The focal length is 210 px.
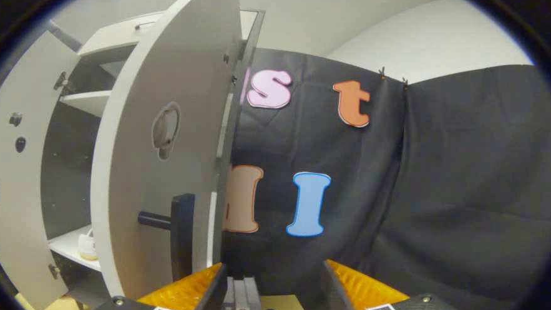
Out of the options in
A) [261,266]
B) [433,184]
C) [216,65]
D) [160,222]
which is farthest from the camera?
[261,266]

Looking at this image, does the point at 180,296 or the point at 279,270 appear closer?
the point at 180,296

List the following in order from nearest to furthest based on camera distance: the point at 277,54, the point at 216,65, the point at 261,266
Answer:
the point at 216,65
the point at 261,266
the point at 277,54

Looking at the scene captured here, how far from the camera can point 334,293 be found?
0.090m

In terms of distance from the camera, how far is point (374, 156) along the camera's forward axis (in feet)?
2.788

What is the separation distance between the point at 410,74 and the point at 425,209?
879 millimetres

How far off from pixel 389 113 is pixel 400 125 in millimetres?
88

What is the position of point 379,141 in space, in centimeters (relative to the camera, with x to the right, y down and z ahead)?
(48.6, -8.4, 85.9)

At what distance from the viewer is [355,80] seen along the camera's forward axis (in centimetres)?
91.0

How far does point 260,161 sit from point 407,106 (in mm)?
838

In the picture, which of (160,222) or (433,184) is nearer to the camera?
(160,222)

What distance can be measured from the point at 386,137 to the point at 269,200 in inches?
25.28

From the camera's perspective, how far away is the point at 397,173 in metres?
0.851

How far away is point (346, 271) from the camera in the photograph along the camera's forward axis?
4.37 inches

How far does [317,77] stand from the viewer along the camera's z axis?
906 mm

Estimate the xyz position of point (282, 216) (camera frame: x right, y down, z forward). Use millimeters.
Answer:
(30, 295, 810)

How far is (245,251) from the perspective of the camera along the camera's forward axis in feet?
2.541

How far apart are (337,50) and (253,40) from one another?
2.058 m

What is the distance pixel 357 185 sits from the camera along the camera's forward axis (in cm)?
83.7

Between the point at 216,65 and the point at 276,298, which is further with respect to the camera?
the point at 276,298

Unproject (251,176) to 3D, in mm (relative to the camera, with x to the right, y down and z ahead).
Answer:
(-100, 101, 818)

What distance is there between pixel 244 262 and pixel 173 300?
834 millimetres

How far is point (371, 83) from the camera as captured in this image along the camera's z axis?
2.986 feet
